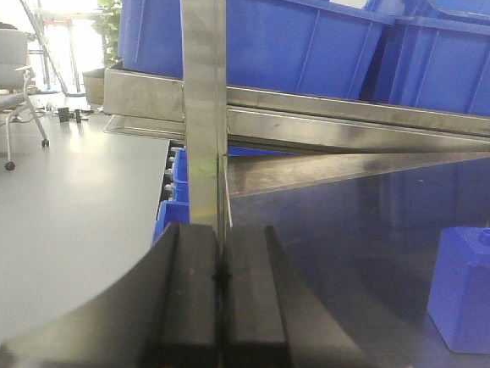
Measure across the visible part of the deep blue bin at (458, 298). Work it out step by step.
Actual size ≈ 8.0 cm
Edges: (458, 227), (458, 352)
Size in the image = 352 - 227 = 125 px
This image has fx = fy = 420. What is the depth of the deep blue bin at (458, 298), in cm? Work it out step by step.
Distance from the camera = focal length · actual size / size in the image = 420 · 8.0 / 125 = 26.9 cm
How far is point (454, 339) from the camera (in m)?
0.271
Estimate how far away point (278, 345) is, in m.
0.068
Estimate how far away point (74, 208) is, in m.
1.980
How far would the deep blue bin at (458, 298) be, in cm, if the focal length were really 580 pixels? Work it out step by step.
Distance from the camera = focal length · actual size / size in the image = 580 · 8.0 / 125 = 37.1 cm
